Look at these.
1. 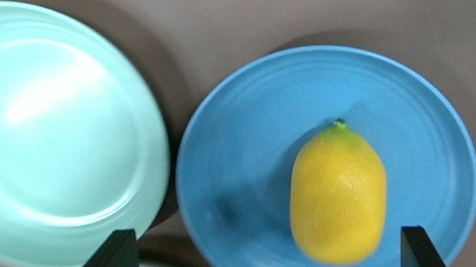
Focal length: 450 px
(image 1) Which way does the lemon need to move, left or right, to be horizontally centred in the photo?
left

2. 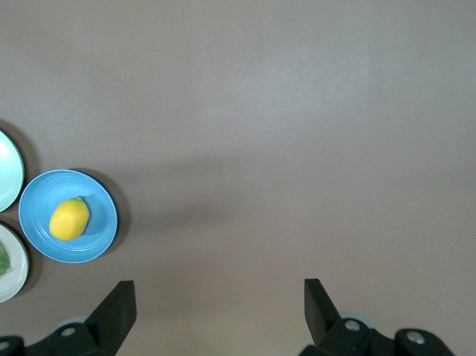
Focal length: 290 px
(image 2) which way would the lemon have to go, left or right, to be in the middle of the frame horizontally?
right

